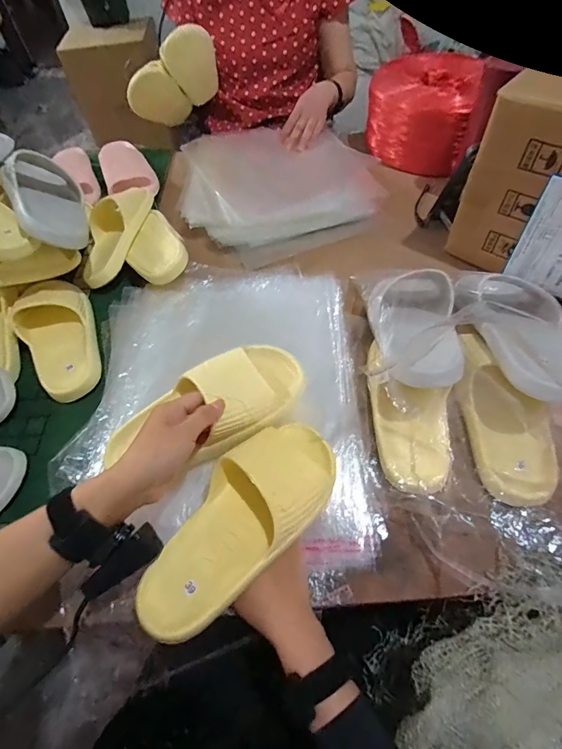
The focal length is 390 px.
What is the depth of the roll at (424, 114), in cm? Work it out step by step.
Edges: (424, 51), (424, 177)
Real size across the view: about 26.7 cm
Apparent size = 177 - 51 = 126 px
Depth = focal length * real size / apparent size = 390 * 26.7 / 126 = 82.6 cm
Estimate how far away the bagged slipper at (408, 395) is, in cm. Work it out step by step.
Edges: (414, 271), (414, 494)
Real size across the view: about 26.7 cm
Apparent size = 494 - 271 = 223 px
Depth = focal length * real size / apparent size = 390 * 26.7 / 223 = 46.7 cm
